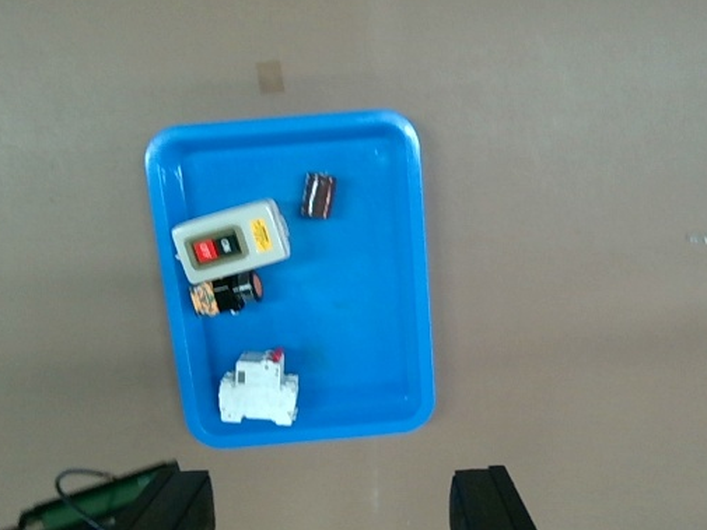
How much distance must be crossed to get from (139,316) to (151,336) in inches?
0.97

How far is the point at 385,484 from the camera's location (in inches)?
24.13

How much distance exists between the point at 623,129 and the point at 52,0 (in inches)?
22.47

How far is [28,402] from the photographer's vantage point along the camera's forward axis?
591mm

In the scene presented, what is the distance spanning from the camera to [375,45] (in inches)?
21.15

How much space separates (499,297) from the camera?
1.899ft

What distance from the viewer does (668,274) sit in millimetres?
577

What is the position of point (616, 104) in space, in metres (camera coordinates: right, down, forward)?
(0.267, -0.163, 0.548)

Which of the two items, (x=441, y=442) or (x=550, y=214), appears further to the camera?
(x=441, y=442)

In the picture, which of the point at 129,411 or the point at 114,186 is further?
the point at 129,411

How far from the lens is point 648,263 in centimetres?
57.5

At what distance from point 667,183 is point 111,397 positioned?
63.8cm

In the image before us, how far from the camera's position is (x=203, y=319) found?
1.888ft

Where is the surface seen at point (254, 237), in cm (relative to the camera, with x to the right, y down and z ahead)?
(-9.3, -2.6, 51.3)

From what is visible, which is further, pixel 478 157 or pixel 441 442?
pixel 441 442

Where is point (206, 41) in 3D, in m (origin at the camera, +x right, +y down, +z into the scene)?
(-0.141, -0.215, 0.535)

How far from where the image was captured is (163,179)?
531 mm

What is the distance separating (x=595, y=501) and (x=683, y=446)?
120 mm

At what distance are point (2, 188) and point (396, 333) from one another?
0.43 metres

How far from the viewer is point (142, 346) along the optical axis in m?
0.58

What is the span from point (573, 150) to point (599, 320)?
0.613 ft
